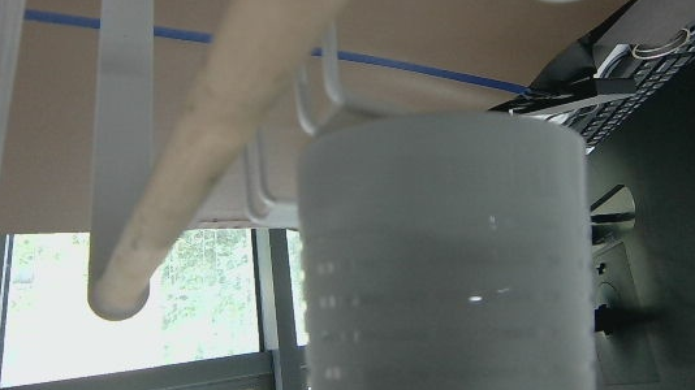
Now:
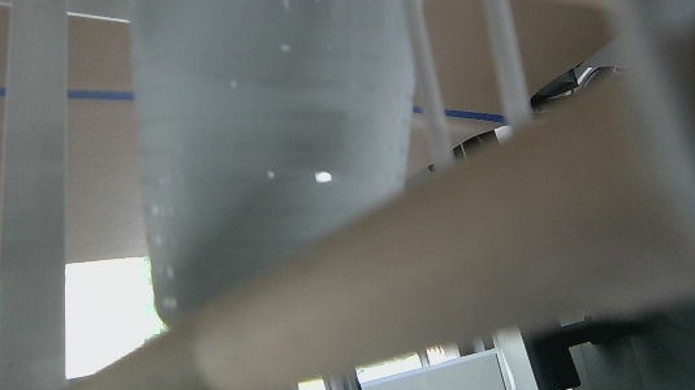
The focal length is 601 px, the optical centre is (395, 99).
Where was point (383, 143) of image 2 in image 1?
moved
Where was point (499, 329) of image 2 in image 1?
moved
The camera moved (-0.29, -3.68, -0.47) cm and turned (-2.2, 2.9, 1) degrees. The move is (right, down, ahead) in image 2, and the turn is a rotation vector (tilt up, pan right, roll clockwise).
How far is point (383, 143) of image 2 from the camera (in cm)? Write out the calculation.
Match in image 1: it moved, so can't triangulate
Depth by eye ≈ 14.7 cm
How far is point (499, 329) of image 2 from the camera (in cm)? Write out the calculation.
Match in image 1: it moved, so can't triangulate
Depth by eye ≈ 8.3 cm
